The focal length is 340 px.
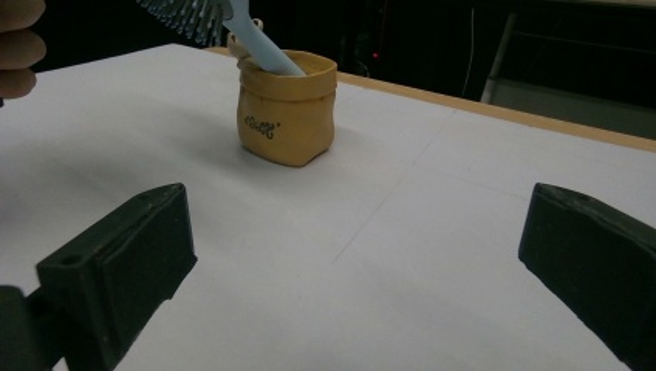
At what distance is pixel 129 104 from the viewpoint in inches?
14.90

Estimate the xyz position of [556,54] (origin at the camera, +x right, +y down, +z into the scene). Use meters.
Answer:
(0.951, -0.543, 1.386)

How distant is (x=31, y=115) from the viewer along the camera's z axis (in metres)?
0.347

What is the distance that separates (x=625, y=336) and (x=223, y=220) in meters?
0.205

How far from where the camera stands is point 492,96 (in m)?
1.549

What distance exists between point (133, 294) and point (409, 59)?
1.852 m

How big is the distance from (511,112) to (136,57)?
560 mm

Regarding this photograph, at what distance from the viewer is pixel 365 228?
0.223m

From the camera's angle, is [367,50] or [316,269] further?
[367,50]

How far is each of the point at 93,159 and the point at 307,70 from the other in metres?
0.195

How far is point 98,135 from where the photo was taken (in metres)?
0.315

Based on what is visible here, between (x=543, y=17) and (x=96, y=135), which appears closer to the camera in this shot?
(x=96, y=135)

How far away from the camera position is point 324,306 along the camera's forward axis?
0.173m

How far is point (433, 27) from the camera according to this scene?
1573mm

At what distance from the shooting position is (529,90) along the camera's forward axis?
4.822ft

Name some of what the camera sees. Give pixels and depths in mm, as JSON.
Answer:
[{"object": "pouch", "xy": [285, 127], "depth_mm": 258}]

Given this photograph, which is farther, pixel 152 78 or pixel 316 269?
pixel 152 78

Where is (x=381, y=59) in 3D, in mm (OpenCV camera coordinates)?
(298, -695, 1853)
